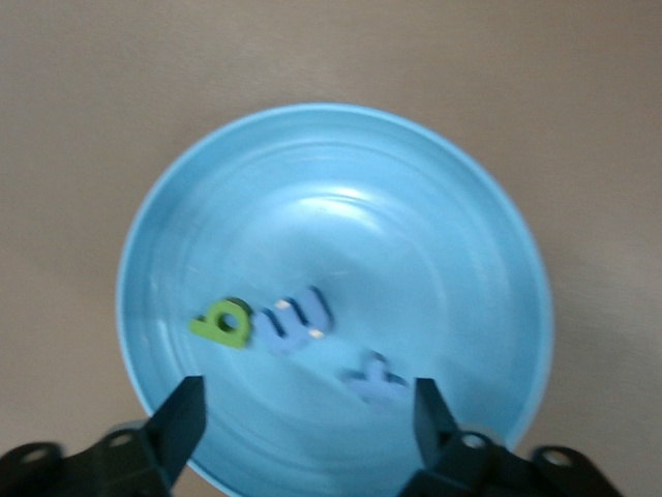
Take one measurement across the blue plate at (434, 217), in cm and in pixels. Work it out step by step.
Actual size ≈ 19.8 cm
Edges: (117, 300), (551, 300)
Size in the image = 551 − 117 = 434 px
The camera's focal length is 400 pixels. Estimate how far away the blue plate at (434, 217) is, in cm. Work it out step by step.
Distance from the camera = focal length × actual size / size in the image = 400 × 19.8 / 434 = 18.2 cm
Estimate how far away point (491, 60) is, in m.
0.181
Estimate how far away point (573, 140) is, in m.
0.181
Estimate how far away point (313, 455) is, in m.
0.213
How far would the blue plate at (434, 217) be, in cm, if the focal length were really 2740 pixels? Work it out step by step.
Distance from the camera = focal length × actual size / size in the image = 2740 × 19.8 / 434 = 125.0 cm
